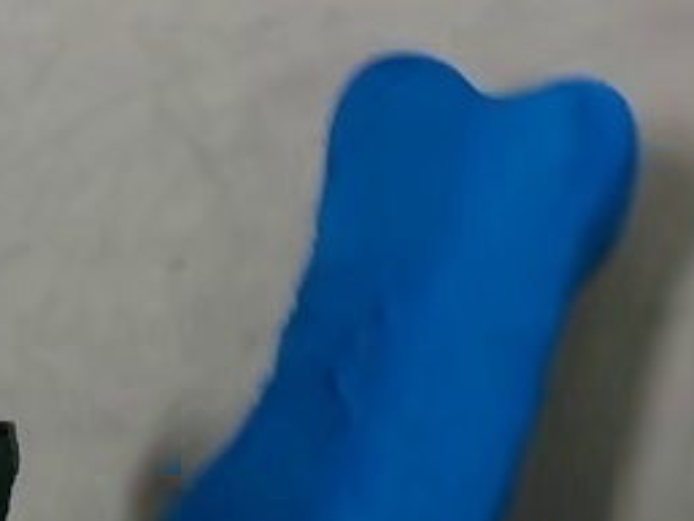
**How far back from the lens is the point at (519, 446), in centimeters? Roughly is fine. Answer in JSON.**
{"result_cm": 10}

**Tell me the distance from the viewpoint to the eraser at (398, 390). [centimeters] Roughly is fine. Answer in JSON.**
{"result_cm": 11}

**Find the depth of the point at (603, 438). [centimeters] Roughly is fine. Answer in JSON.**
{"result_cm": 12}

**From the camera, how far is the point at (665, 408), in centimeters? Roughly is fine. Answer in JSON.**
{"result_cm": 12}

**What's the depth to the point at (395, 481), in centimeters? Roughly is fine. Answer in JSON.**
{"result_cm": 10}

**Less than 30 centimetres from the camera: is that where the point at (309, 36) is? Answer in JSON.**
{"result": true}

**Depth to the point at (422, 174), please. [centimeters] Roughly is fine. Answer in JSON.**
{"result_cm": 12}

